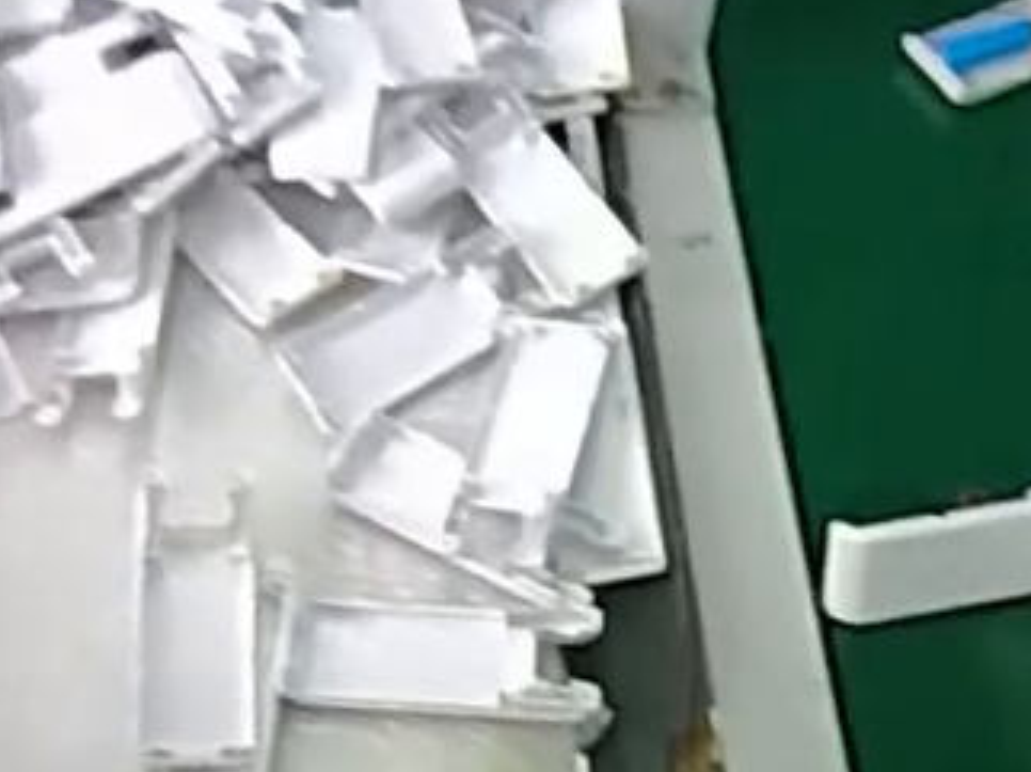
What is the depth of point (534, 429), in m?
0.663
